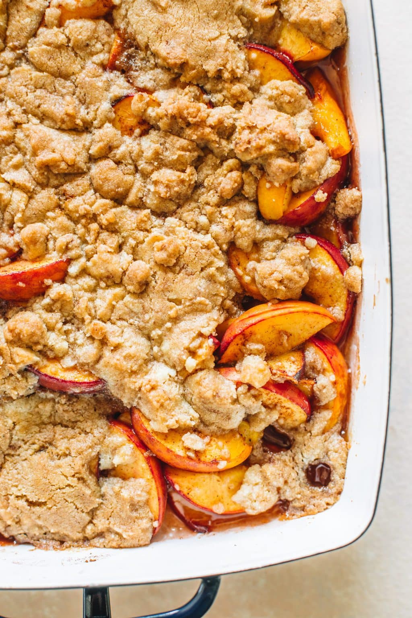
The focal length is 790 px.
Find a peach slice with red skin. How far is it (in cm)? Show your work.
Pixel: (180, 452)
Edge pixels: (136, 434), (246, 458)
Size in pixels = sqrt((246 - 136)**2 + (458 - 434)**2) = 113 px
True size ~ 6.2 cm
Distance from the camera = focal length * true size / size in pixels = 790 * 6.2 / 113 = 43.3 cm
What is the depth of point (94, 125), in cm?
43.0
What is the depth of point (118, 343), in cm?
42.7
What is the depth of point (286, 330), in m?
0.435
